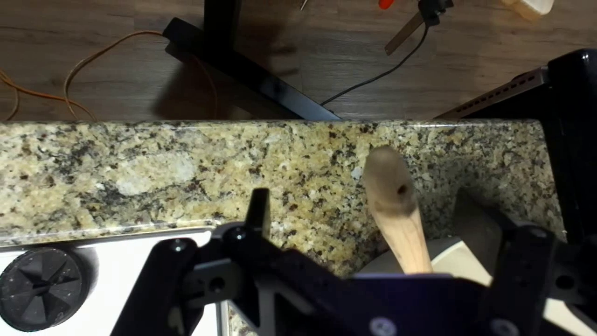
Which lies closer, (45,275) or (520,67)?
(45,275)

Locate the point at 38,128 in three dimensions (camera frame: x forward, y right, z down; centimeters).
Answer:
(26.5, -20.3, -3.1)

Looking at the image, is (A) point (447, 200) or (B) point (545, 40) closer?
(A) point (447, 200)

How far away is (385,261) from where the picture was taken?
301 mm

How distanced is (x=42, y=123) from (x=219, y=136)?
0.442 ft

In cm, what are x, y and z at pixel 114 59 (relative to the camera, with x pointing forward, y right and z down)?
(109.8, -59.7, -34.9)

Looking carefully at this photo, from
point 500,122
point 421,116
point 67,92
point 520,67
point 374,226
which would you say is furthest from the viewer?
point 520,67

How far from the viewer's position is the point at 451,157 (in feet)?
1.240

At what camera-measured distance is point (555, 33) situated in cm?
172.3

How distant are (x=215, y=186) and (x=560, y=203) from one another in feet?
1.327

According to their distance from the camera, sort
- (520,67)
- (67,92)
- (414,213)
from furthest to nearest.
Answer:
(520,67) > (67,92) > (414,213)

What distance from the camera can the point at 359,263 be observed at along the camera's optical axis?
326 mm

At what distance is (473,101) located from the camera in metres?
0.534

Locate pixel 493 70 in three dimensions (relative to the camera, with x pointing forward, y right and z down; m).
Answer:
(1.568, 0.884, -0.451)

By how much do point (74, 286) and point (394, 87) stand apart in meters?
1.299

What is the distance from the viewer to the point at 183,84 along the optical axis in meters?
1.153

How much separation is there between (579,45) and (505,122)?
1884 millimetres

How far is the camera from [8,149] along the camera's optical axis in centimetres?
25.7

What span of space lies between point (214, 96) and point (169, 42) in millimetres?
234

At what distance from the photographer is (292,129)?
12.92 inches

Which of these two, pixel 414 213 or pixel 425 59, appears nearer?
pixel 414 213

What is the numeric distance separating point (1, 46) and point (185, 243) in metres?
1.289

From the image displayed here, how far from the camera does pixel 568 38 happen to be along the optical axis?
5.731ft
